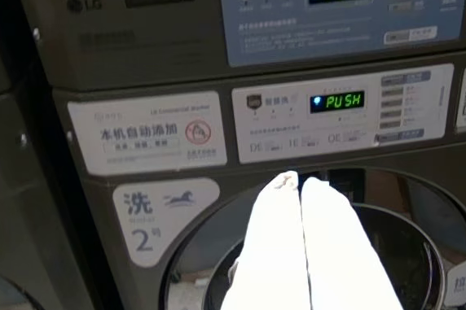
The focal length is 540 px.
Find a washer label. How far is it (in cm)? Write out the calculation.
Pixel: (331, 115)
Edge pixels: (236, 126), (448, 102)
Size in the image = sqrt((448 - 236)^2 + (126 - 102)^2) = 213 px
Real size: about 27.7 cm
Depth = focal length * real size / size in the image = 540 * 27.7 / 213 = 70.2 cm
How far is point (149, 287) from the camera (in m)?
0.85
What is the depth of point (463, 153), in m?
0.75
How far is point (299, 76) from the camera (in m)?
0.65
